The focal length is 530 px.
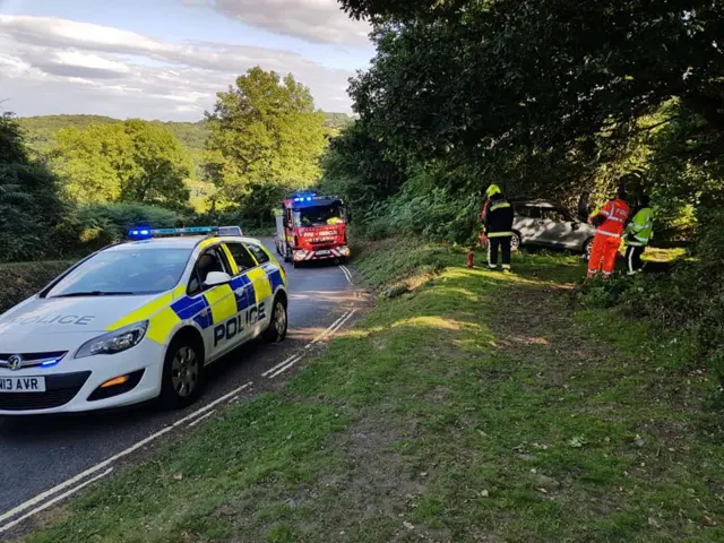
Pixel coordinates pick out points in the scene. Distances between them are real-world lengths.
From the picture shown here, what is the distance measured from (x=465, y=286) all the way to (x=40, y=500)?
313 inches

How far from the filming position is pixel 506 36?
6.89m

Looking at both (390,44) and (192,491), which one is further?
(390,44)

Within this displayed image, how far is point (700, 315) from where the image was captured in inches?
247

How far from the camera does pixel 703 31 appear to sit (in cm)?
633

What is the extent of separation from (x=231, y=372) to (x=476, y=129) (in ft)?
15.4

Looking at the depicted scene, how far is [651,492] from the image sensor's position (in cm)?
329

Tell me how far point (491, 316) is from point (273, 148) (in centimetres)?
4440

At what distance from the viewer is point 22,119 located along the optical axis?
628 inches

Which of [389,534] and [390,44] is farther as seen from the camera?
[390,44]

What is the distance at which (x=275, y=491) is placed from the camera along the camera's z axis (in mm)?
3432

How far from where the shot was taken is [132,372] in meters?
4.90

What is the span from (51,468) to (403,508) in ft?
10.2

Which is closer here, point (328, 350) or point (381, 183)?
point (328, 350)

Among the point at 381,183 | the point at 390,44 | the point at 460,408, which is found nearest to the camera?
the point at 460,408

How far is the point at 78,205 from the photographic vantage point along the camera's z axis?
20.0m

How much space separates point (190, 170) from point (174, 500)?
176ft

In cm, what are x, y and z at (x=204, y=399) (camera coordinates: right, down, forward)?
(-177, 144, 593)

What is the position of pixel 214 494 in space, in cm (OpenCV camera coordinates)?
(-98, 148, 351)

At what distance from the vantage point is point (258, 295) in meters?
7.45

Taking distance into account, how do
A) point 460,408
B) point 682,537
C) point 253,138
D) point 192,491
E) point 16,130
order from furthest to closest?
point 253,138 > point 16,130 > point 460,408 > point 192,491 > point 682,537

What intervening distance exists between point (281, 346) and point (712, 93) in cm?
759

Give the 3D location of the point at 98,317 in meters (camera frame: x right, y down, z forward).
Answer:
(-2.52, 0.44, 5.07)
